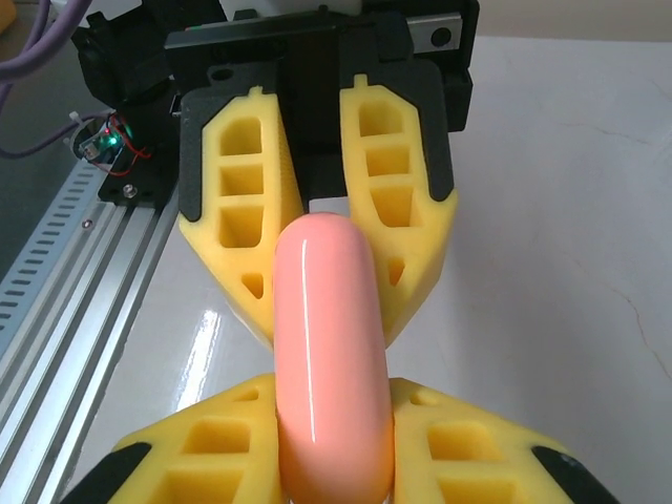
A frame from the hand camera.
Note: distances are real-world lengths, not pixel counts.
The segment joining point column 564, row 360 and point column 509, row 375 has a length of 0.046 m.
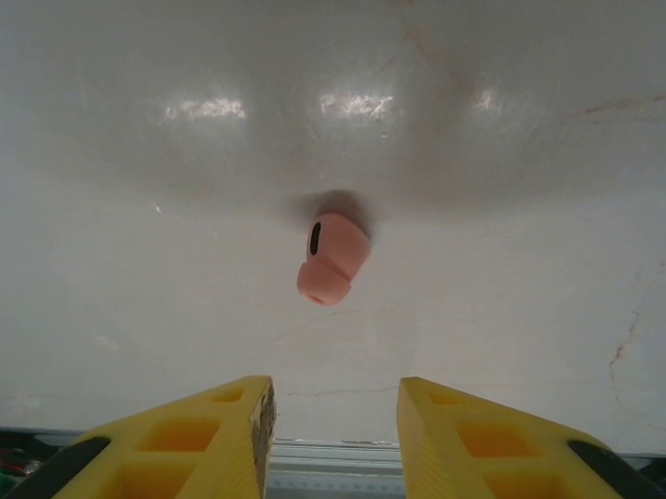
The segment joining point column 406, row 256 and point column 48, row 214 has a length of 0.097 m.
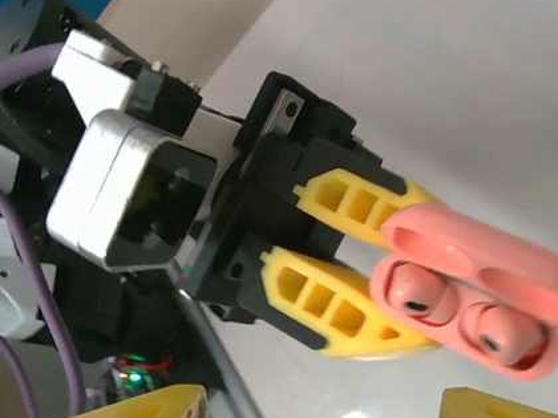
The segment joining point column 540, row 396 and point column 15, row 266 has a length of 0.383 m.
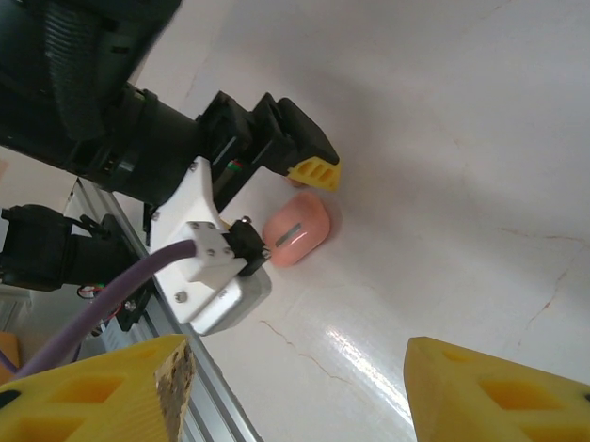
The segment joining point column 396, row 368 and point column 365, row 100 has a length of 0.194 m.
